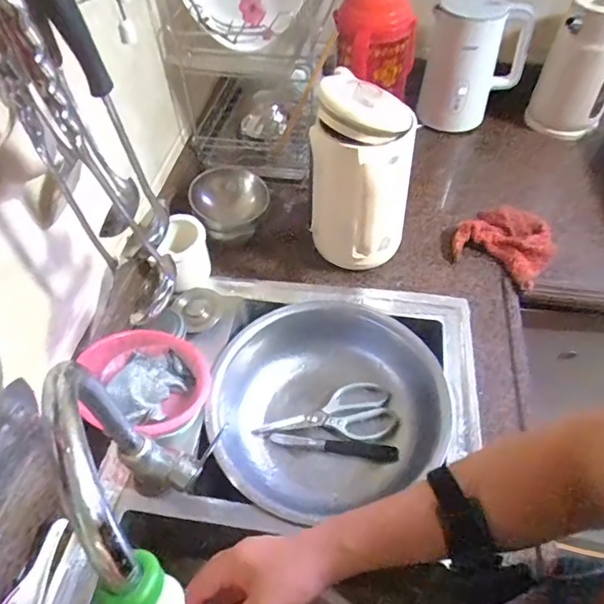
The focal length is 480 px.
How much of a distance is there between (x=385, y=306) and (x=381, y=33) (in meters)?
0.454

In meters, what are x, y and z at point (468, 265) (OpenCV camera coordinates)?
(0.286, -0.062, 0.823)

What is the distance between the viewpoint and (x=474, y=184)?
1.070m

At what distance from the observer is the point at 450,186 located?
1.022 m

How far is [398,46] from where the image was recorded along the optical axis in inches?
32.47

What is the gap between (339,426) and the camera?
2.449 feet

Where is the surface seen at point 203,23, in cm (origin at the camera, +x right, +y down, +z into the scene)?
(-16.3, -45.9, 79.1)

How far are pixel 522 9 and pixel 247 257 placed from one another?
69.1 centimetres

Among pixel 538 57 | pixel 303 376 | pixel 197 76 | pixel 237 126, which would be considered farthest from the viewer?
pixel 538 57

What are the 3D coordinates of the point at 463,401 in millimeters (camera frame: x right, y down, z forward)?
(226, 140, 670)

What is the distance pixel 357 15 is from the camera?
0.800m

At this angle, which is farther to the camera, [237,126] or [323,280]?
[237,126]

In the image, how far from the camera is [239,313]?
2.638ft

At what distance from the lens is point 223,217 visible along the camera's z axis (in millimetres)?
866

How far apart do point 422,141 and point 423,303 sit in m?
0.461

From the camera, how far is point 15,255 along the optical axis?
51.5 centimetres

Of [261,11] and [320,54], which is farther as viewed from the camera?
[320,54]

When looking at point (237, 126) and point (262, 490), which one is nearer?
point (262, 490)

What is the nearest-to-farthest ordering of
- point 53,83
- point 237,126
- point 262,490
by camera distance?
point 53,83
point 262,490
point 237,126

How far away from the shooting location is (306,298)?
0.796 meters

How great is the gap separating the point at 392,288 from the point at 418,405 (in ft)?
0.626

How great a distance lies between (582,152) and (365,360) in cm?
72.2

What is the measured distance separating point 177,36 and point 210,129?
190mm
